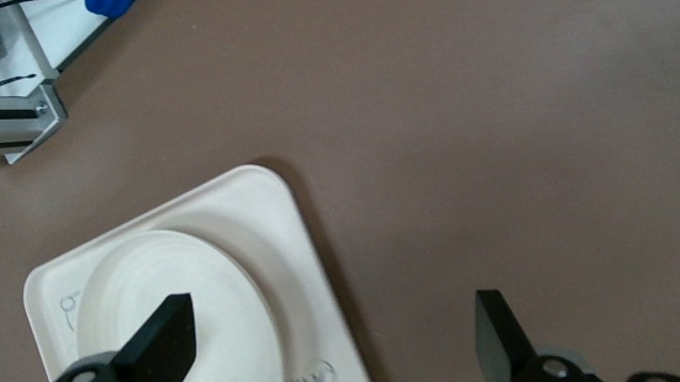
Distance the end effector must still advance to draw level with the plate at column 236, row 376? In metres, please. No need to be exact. 0.20 metres
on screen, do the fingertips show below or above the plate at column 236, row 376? Above
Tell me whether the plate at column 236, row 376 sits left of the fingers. Yes
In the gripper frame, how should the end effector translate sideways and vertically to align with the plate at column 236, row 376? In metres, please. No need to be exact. 0.09 metres left, 0.16 metres down
